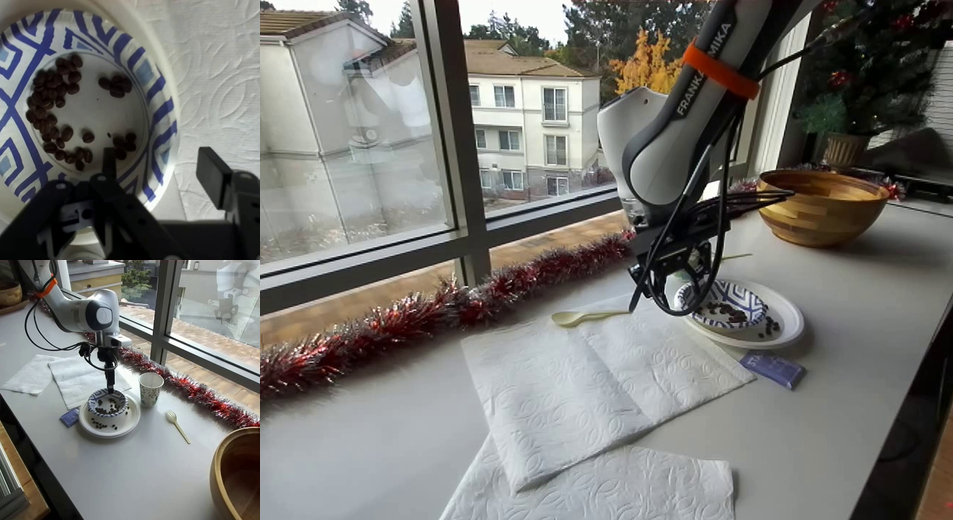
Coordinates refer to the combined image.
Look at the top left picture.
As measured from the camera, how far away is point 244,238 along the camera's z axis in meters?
0.08

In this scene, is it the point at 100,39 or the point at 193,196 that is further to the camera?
the point at 193,196

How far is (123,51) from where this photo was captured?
6.08 inches

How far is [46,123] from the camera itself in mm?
216

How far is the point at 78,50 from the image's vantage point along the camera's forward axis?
0.623 feet

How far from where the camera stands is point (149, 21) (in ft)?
0.57

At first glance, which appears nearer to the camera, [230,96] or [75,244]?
[230,96]

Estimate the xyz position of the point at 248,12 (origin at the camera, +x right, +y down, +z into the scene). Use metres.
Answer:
(0.067, -0.067, 0.157)

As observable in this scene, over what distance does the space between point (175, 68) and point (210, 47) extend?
0.95 inches

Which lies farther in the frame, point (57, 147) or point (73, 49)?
point (57, 147)

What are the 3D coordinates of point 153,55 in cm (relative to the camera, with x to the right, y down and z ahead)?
(1.5, -4.9, 17.5)

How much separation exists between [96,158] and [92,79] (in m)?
0.06

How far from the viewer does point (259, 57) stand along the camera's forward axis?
16.2cm

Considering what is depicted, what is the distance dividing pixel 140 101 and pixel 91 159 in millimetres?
67

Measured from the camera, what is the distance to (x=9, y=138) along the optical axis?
0.21m

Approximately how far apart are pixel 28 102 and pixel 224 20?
15.7 cm

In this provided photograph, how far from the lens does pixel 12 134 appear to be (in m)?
0.22
